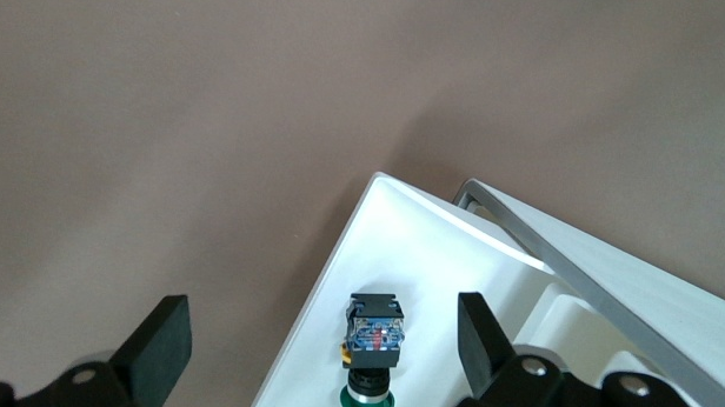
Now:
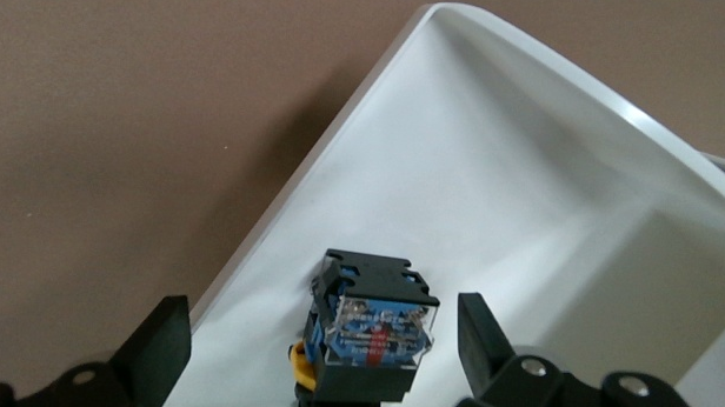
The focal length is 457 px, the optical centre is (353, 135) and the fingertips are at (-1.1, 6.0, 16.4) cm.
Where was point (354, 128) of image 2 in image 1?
[352, 236]
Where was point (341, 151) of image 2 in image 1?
[348, 248]
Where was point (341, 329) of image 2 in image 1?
[357, 333]
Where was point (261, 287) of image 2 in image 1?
[320, 317]
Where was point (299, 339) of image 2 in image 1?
[344, 341]
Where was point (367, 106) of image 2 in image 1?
[356, 224]
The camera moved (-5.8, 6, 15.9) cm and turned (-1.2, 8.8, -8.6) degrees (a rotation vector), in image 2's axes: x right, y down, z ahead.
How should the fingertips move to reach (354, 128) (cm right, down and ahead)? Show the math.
In image 1: (352, 236)
Lens distortion: small
With the camera's turn undone = (352, 236) rotated by (1.2, -8.8, 8.6) degrees = (267, 221)
Disparity in y = 221 - 128 = 93 px
Pixels from centre = 221 - 135 = 86 px
Depth = (focal length * move down - pixels from centre * move ahead) / disparity = (457 * 6 - 86 * 15.9) / 93 = (2742 - 1367.4) / 93 = 1374.6 / 93 = 14.8 cm
Right of the camera = (x - centre x) * depth / focal length = (354 - 353) * 14.8 / 457 = 0.0 cm
Down from the camera = (y - centre y) * depth / focal length = (128 - 135) * 14.8 / 457 = -0.2 cm
Offset = (right, down, depth) - fingertips = (0.0, -0.2, 14.8) - (-1.1, 6.0, 16.4) = (1.1, -6.2, -1.6) cm
Would the fingertips close on that exact spot? no
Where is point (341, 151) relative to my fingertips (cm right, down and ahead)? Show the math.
In image 1: (348, 248)
Lens distortion: small
With the camera's turn undone = (348, 248) rotated by (1.2, -8.8, 8.6) degrees = (261, 232)
Disparity in y = 232 - 151 = 81 px
Pixels from centre = 232 - 135 = 97 px
Depth = (focal length * move down - pixels from centre * move ahead) / disparity = (457 * 6 - 97 * 15.9) / 81 = (2742 - 1542.3) / 81 = 1199.7 / 81 = 14.8 cm
Right of the camera = (x - centre x) * depth / focal length = (341 - 353) * 14.8 / 457 = -0.4 cm
Down from the camera = (y - centre y) * depth / focal length = (151 - 135) * 14.8 / 457 = 0.5 cm
Offset = (right, down, depth) - fingertips = (-0.4, 0.5, 14.8) - (-1.1, 6.0, 16.4) = (0.7, -5.5, -1.6) cm
Would the fingertips close on that exact spot? no
